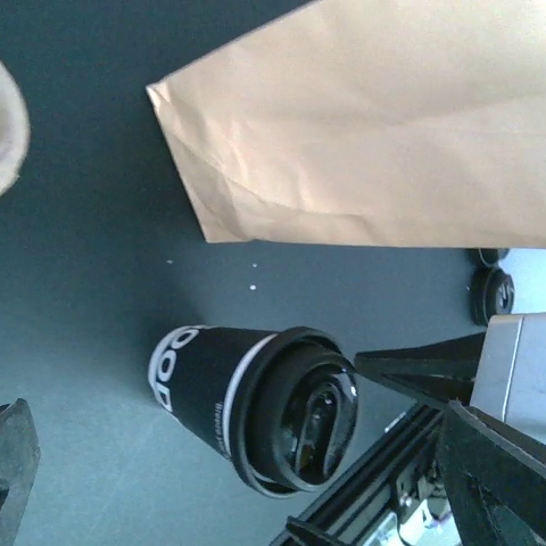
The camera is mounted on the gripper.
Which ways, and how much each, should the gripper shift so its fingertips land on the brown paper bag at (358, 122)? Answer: right: 2.1 inches, then up: 1.9 inches, then forward: 5.3 inches
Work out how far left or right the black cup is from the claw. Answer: right: 0.5 inches
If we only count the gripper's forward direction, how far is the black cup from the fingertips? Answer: roughly 3.7 inches
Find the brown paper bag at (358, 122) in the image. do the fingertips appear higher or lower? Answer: lower
